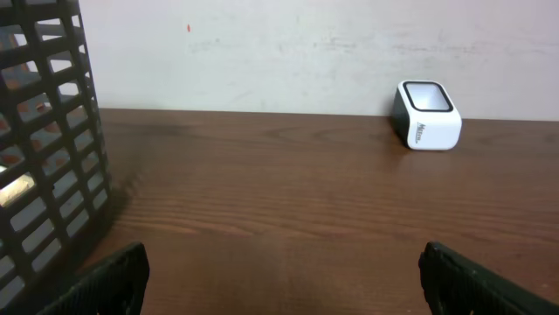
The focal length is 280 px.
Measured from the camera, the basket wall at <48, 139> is 8.4 in away.
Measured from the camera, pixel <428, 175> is 16.7 in away.
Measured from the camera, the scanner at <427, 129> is 18.6 in away.
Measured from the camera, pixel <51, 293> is 2.5 in away.
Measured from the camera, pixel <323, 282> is 10.7 in away.
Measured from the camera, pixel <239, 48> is 22.0 in away.
